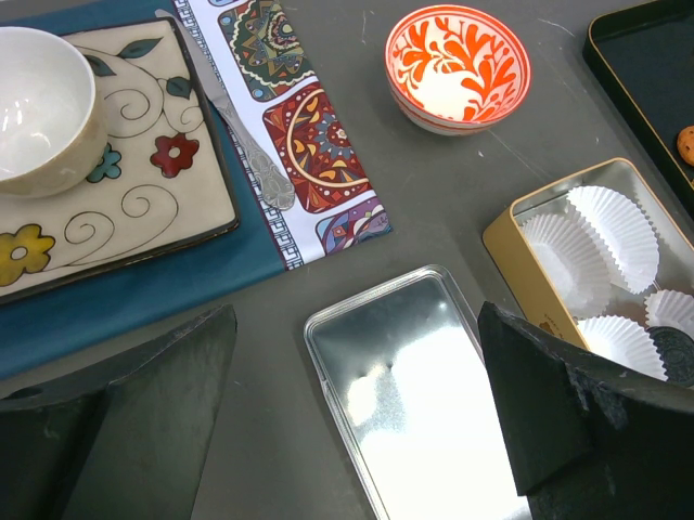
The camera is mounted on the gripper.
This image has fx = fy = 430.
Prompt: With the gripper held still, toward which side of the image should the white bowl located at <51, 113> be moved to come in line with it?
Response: right

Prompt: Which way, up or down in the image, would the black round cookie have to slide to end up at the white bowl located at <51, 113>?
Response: up

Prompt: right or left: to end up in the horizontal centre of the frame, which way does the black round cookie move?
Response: left

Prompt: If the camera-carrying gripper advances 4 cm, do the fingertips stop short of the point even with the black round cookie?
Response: yep

